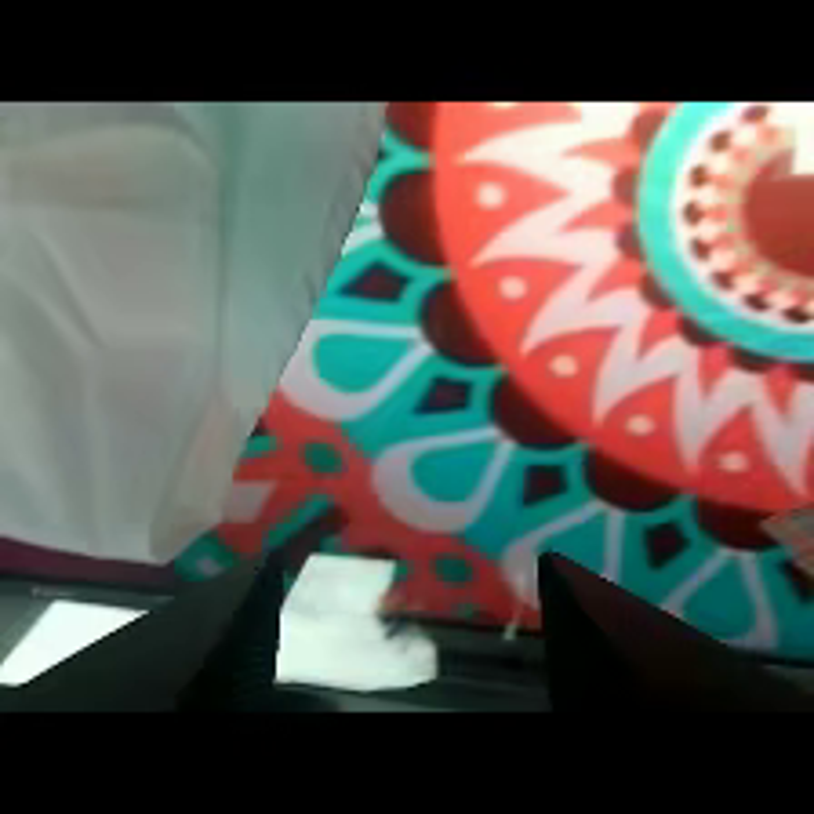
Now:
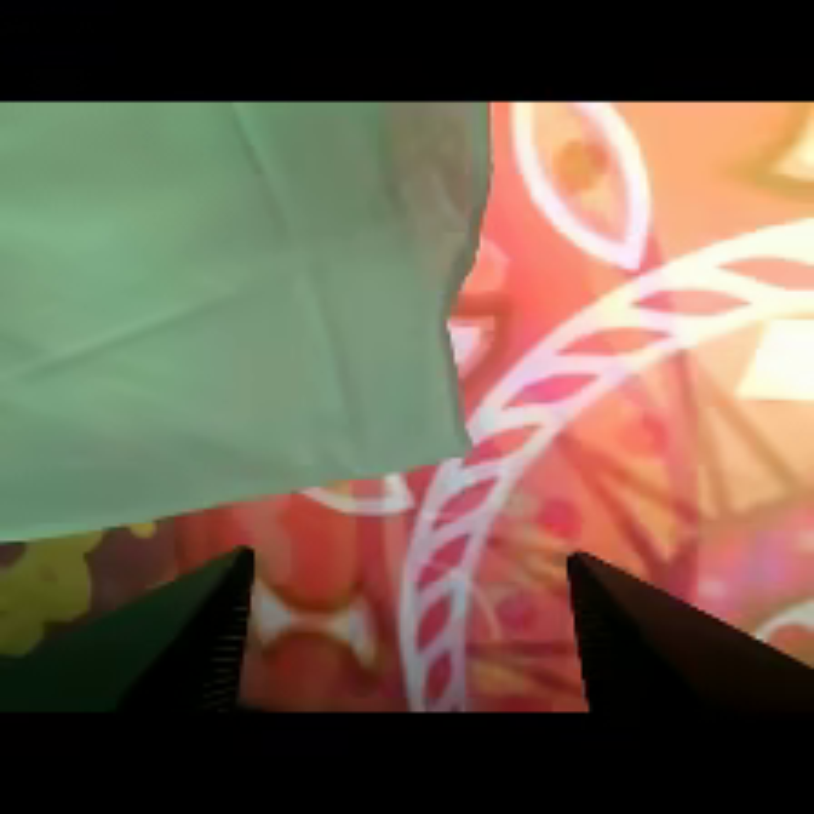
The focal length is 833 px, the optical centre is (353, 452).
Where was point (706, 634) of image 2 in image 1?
on the gripper
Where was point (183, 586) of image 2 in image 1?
on the gripper
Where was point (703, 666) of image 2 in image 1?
on the gripper
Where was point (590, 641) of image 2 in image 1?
on the gripper
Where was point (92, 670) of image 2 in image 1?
on the gripper
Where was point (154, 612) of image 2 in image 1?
on the gripper
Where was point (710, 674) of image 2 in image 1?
on the gripper
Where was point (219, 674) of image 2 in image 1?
on the gripper
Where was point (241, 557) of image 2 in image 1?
on the gripper
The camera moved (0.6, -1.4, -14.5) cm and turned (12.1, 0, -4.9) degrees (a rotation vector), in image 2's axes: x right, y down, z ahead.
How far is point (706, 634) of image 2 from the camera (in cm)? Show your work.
Same point in image 1: it moves with the camera, so can't triangulate
Depth ≈ 12.2 cm
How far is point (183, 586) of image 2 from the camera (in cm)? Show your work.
Same point in image 1: it moves with the camera, so can't triangulate
Depth ≈ 14.1 cm
